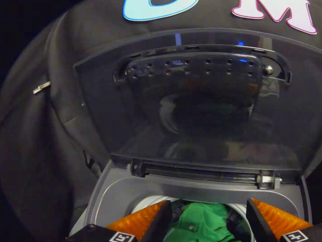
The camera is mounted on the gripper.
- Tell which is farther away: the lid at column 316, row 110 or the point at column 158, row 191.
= point at column 158, row 191
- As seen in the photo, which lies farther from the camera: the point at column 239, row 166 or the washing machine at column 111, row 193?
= washing machine at column 111, row 193
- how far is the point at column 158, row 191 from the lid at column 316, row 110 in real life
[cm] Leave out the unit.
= 28.8
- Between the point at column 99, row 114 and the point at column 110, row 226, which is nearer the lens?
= point at column 110, row 226
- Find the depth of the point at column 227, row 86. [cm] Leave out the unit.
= 12.8
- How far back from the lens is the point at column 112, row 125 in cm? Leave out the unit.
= 22.3
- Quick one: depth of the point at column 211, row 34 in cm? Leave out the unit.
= 11.3
